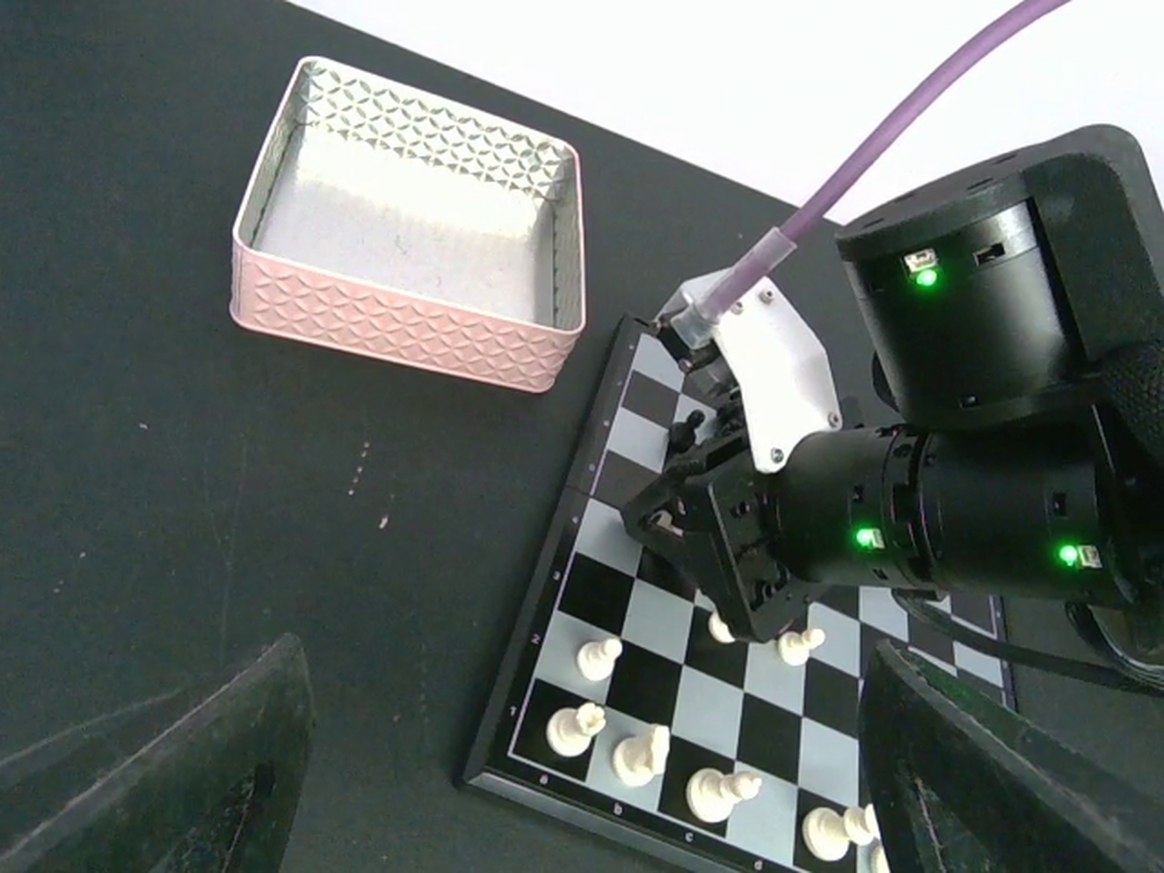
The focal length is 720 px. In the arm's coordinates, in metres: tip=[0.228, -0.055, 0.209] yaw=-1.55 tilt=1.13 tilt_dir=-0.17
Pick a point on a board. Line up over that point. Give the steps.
Board: pixel (741, 710)
Going straight down, the gripper lands at: (364, 859)
Gap right in the picture ≈ 0.150 m
Gap up in the picture ≈ 0.066 m
Picture right, in the arm's axes = (cos(yaw), sin(yaw)) = (cos(-1.55), sin(-1.55)) = (0.021, -1.000)
Picture up, in the arm's axes = (-sin(yaw), cos(yaw)) = (1.000, 0.021)
Move = gap right * picture right + gap up * picture up = 0.150 * (0.021, -1.000) + 0.066 * (1.000, 0.021) = (0.069, -0.149) m
Target = tip + move = (0.228, -0.055) + (0.069, -0.149) = (0.297, -0.204) m
Length of the move = sqrt(0.069^2 + (-0.149)^2) = 0.164 m
Lined up to begin with (within 0.02 m)? 0.164 >= 0.02, so no
